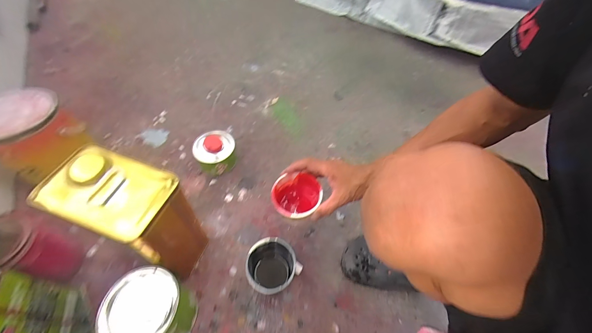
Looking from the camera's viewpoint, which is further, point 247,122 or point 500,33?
point 500,33

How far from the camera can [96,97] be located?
872mm

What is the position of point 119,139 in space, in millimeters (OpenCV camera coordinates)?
(-504, -76, 738)

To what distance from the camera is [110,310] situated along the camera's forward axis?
380 mm

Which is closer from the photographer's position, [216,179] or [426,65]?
[216,179]

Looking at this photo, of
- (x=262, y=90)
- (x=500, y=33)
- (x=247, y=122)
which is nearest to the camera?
(x=247, y=122)

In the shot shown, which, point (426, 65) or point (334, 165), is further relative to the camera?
point (426, 65)

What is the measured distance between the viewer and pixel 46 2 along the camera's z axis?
118.0 cm

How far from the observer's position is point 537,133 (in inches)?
15.39

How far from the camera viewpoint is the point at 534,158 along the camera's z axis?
404 mm

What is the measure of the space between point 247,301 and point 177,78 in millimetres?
779

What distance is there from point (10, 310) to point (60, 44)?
1075 mm

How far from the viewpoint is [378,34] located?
1.114 m

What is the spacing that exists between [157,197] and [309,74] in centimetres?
70.4

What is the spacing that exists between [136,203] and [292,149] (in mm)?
447

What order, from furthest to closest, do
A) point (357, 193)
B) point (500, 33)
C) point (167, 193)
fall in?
1. point (500, 33)
2. point (357, 193)
3. point (167, 193)

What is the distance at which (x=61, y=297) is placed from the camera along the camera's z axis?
0.458m

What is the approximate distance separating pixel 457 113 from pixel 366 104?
18.65 inches

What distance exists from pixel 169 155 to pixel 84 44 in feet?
2.364

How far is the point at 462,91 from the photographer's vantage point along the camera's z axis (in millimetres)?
954

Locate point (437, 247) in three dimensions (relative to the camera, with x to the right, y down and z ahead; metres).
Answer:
(0.094, 0.054, 0.172)

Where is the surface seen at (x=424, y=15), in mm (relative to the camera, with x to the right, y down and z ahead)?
(499, -583, 999)

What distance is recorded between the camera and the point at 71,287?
19.58 inches
